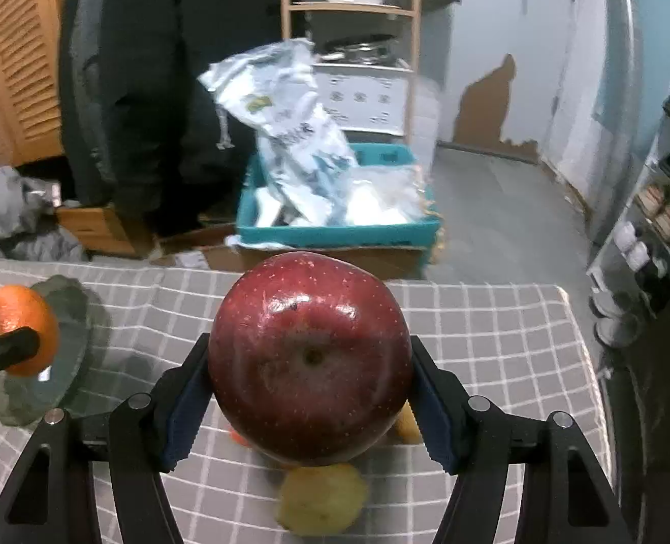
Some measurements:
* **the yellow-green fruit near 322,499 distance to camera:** 197 millimeters.
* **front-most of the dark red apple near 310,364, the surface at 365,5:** The dark red apple near 310,364.
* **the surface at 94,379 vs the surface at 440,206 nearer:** The surface at 94,379.
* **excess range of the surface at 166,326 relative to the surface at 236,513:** 119 millimeters.
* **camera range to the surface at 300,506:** 194 millimeters.
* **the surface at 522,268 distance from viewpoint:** 959 millimeters.
